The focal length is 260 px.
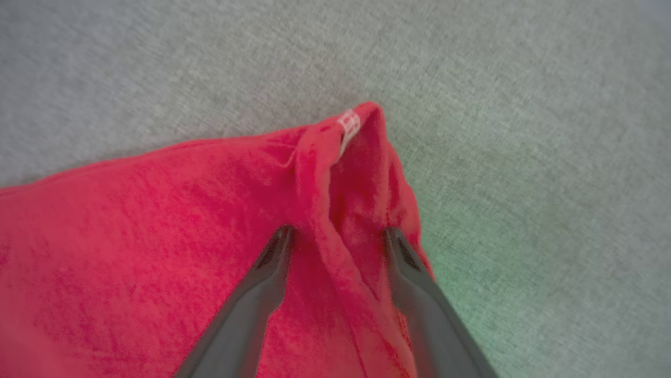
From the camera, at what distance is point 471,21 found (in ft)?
0.27

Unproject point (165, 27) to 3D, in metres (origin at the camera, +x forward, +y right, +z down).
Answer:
(0.087, -0.059, -0.063)

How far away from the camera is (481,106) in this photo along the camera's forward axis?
0.09 m

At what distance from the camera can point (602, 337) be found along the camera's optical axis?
9.0 cm

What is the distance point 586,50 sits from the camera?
3.37 inches

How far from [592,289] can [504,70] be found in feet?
0.28

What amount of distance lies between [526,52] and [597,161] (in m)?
0.05

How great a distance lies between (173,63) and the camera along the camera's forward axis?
89 millimetres

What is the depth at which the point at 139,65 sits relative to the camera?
8.9cm

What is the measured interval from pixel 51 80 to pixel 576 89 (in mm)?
191

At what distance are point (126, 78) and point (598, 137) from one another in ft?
0.56

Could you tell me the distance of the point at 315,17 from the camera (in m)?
0.09

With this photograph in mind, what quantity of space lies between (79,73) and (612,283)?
0.21 meters

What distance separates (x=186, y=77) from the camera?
0.294 ft

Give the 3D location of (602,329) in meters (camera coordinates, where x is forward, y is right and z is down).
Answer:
(0.090, 0.099, 0.045)

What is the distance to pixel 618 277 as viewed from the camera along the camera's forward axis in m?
0.09

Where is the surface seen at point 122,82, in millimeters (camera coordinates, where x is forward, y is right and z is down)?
(89, -76, -45)
